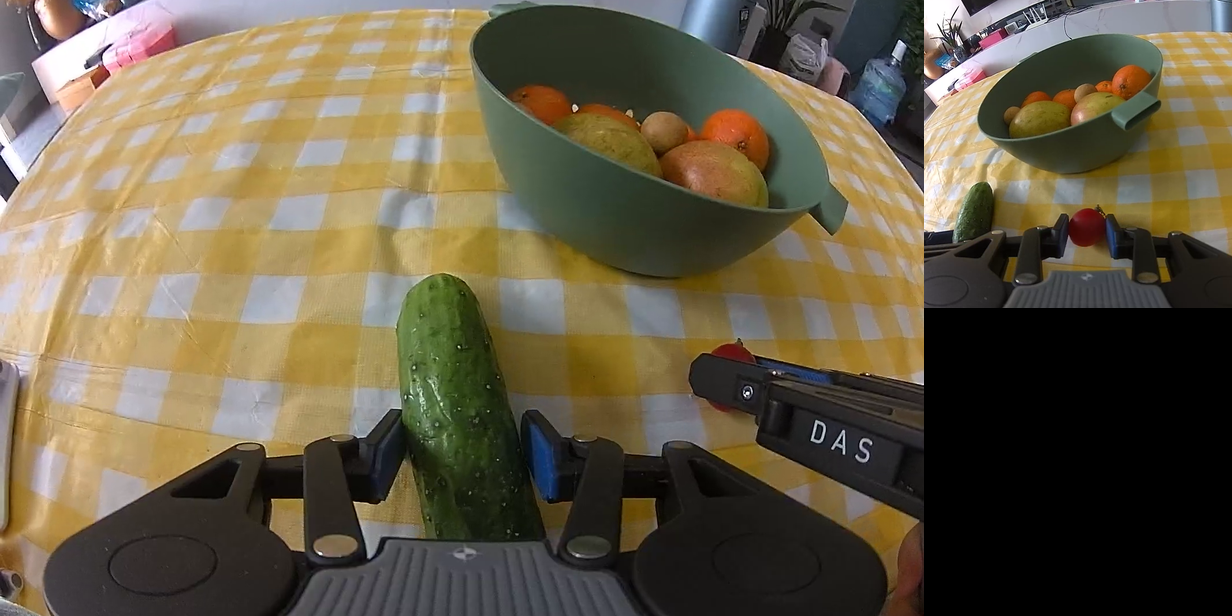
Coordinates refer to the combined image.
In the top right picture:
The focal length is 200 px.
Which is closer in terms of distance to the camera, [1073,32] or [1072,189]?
[1072,189]

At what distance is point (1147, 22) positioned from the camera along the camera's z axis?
1.273 metres

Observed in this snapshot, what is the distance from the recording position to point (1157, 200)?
16.3 centimetres

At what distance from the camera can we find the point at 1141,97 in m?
0.128

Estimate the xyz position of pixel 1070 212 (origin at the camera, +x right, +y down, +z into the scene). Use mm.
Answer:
(-7, 54, 183)

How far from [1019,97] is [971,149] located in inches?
5.13

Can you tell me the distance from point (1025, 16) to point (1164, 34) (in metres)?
1.700

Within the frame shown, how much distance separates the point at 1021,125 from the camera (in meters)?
0.196

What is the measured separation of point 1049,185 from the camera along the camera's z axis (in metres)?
0.212

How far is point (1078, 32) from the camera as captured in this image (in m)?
1.436

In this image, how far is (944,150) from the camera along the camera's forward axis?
14.11 inches

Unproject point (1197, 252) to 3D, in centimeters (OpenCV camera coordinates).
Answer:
(5.0, 4.0, 6.8)

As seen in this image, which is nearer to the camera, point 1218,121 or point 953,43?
point 1218,121

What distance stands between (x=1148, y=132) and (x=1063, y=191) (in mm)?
110

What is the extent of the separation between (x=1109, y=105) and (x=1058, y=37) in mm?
1611

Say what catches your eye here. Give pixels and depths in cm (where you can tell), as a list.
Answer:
- small red tomato (1086, 227): 12.3 cm
- grey bin (1225, 12)
- green bowl (1068, 149): 15.1 cm

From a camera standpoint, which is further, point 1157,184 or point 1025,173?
point 1025,173

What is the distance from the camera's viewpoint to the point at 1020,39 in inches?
59.67
